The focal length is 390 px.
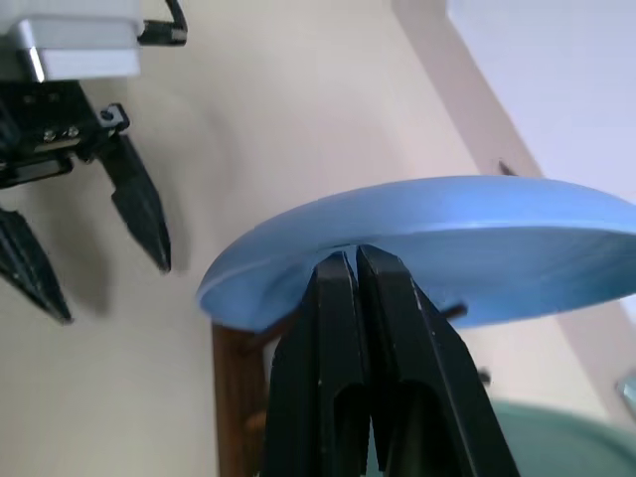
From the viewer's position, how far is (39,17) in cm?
11.4

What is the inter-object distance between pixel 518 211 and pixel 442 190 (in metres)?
0.016

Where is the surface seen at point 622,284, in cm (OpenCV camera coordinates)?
(12.8, 1.9, 16.0)

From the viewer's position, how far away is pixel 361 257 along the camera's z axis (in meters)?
0.083

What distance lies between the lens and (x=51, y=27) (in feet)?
0.386

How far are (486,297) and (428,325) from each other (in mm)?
143

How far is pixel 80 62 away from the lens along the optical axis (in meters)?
0.125

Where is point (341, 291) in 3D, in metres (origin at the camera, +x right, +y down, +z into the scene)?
(0.005, 0.010, 0.072)

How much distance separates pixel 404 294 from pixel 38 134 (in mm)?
163

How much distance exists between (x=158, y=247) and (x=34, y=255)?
53 mm

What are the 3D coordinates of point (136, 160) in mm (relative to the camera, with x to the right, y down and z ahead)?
(-90, -39, 199)

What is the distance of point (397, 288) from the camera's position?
0.071 metres

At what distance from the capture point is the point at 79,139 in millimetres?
177

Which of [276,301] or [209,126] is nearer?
[276,301]

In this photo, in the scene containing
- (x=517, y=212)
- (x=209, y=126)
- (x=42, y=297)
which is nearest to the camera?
(x=517, y=212)

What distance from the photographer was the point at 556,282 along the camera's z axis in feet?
0.577

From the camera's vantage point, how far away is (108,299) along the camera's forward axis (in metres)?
0.217

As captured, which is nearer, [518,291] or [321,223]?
[321,223]

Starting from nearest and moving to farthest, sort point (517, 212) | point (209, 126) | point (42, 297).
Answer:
1. point (517, 212)
2. point (42, 297)
3. point (209, 126)

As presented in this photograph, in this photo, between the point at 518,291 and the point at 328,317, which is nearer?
the point at 328,317

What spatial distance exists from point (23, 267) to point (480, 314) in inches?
8.33

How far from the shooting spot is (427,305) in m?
0.072
